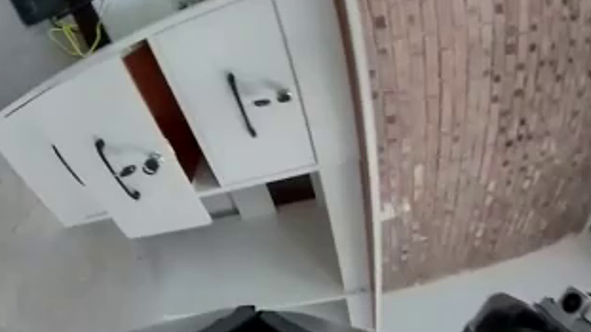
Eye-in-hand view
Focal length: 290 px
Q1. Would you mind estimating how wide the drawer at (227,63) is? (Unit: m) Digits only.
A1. 0.181

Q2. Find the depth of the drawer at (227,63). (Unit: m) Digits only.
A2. 0.406

